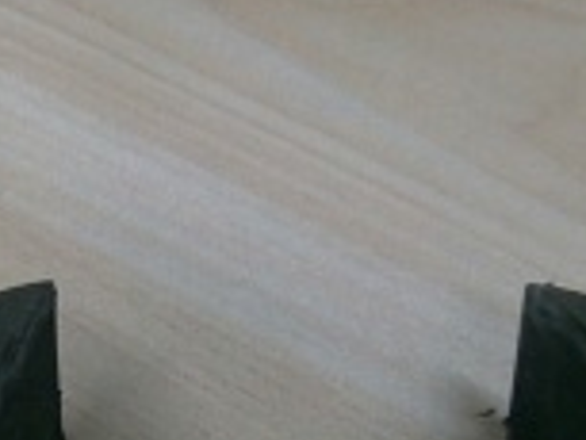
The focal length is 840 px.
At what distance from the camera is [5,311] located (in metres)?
0.08

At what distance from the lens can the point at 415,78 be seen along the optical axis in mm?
140

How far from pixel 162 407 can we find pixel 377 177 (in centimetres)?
4.8

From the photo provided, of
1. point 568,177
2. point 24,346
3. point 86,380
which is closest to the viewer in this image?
point 24,346

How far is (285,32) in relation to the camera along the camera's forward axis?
0.14 m

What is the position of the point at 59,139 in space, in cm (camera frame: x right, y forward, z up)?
(-3.7, 12.9, 1.3)

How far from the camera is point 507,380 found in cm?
11.3

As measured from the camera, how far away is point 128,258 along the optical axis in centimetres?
11.8

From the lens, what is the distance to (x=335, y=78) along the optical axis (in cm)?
13.9

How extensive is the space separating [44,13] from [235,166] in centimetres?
4.6

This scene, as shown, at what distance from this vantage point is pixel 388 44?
0.470 feet

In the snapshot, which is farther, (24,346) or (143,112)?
(143,112)

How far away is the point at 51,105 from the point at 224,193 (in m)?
0.03

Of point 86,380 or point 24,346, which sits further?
point 86,380

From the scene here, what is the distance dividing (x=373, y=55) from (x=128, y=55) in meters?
0.04

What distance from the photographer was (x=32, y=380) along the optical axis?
0.08 meters

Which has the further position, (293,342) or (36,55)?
(36,55)

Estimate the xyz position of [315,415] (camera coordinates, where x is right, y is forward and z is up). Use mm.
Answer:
(3, 108, -26)

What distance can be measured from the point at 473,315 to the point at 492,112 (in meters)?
0.04

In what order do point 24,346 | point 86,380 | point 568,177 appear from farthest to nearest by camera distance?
point 568,177, point 86,380, point 24,346

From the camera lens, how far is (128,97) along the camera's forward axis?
13.4 cm

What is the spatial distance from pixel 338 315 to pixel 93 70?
0.06 m

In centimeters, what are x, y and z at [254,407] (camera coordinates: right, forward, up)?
(-0.5, 10.8, -2.5)
